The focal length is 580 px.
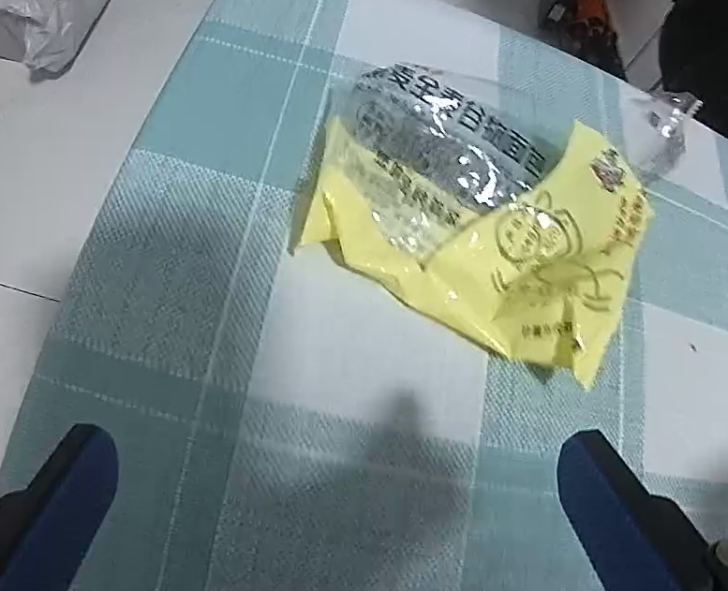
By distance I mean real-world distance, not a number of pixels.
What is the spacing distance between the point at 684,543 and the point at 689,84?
1.867 feet

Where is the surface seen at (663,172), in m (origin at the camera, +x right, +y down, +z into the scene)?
(0.145, -0.058, 0.247)

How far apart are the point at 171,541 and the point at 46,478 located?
0.063 metres

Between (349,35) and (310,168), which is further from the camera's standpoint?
(349,35)

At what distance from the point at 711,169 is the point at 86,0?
0.721m

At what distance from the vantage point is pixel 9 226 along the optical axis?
0.553 m

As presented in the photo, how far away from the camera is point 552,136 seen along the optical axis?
23.3cm

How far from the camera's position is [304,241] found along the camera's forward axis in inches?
6.69

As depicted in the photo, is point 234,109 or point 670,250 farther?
point 670,250

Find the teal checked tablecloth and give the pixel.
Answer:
[240, 392]

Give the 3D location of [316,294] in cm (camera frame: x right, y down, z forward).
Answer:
(-1.4, 0.0, 17.5)

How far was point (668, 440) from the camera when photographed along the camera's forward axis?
0.193 metres

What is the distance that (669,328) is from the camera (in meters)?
0.213

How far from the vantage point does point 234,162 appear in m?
0.184

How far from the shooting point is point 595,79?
0.259 m

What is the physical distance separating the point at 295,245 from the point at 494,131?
8.0 cm

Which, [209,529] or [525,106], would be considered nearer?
[209,529]

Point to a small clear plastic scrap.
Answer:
(661, 125)

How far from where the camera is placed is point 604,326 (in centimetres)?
17.2
